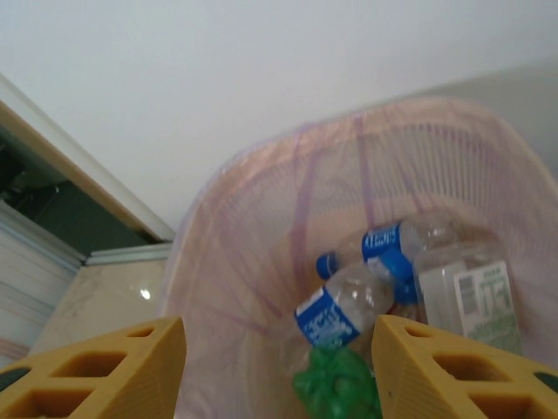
Input: Pushing it away from the image centre, which direction does the bottle at x=423, y=231 go: left or right?
A: left
B: right
Output: B
Input: Sweeping left in the camera image, does the gripper travel toward or away from the bottle at x=423, y=231?
A: toward
B: away from
Output: B
